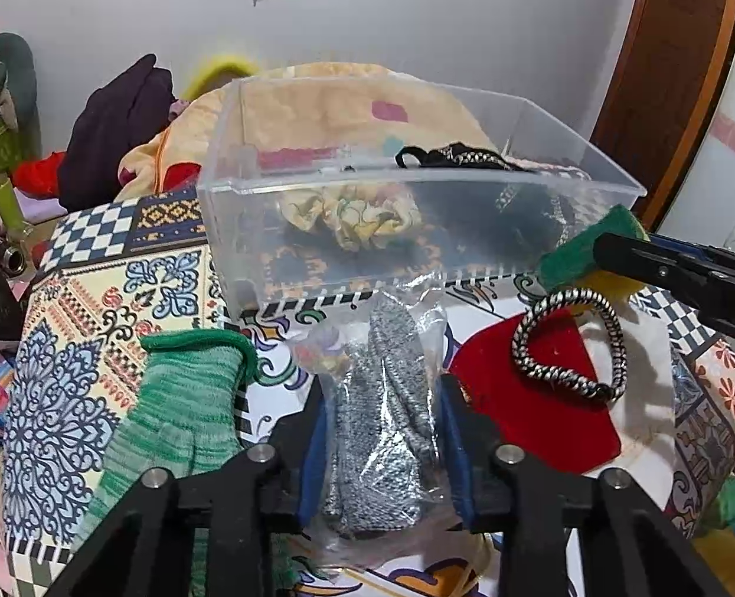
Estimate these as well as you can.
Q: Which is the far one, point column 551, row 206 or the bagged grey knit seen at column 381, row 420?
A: Point column 551, row 206.
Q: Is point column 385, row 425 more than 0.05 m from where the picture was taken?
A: Yes.
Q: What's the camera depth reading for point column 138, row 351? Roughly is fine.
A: 0.16 m.
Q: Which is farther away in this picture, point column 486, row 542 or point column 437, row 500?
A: Point column 486, row 542.
